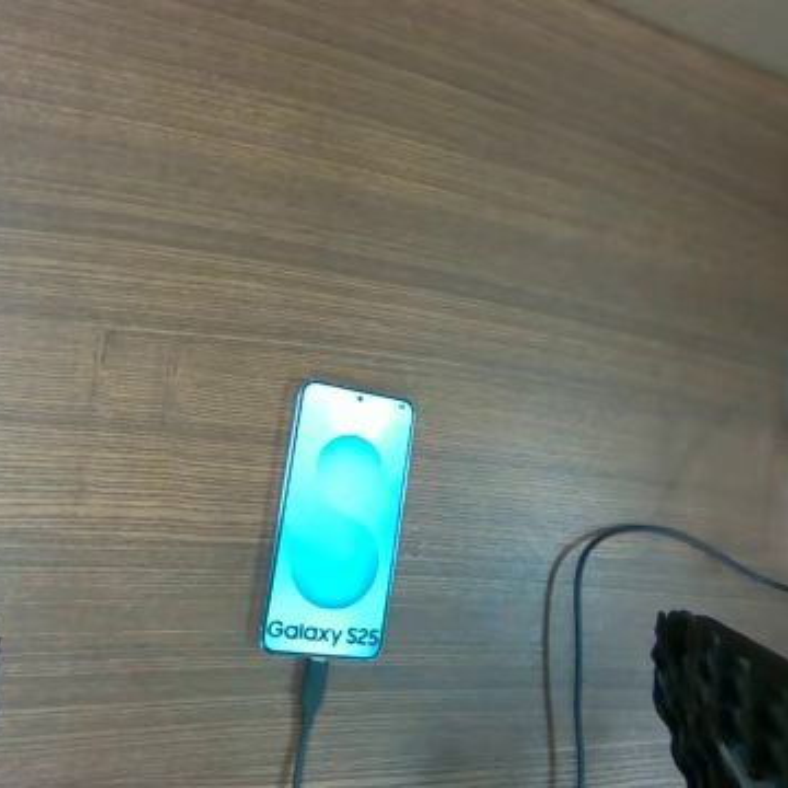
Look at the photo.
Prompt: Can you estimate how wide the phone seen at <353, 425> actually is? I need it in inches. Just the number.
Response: 2.7

